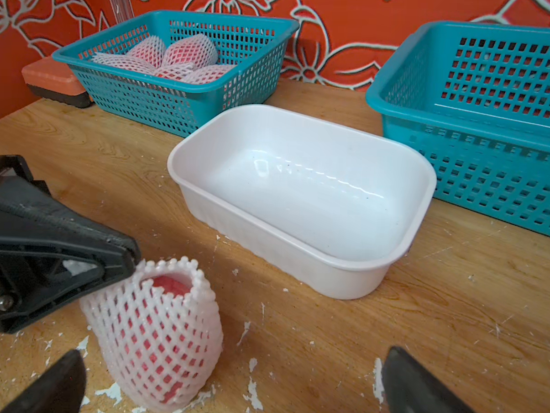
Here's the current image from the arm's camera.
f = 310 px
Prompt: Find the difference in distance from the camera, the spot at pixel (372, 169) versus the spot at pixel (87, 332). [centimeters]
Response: Around 9.5 cm

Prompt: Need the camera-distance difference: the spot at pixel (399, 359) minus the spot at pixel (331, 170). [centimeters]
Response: Around -28.7 cm

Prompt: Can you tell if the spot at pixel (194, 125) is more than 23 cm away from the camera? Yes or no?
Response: Yes

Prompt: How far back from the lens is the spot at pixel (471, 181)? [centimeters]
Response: Around 32.3 cm

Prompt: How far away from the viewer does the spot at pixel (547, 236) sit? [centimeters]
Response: Around 33.4 cm

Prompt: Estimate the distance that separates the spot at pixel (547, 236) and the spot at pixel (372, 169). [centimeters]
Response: Around 16.8 cm

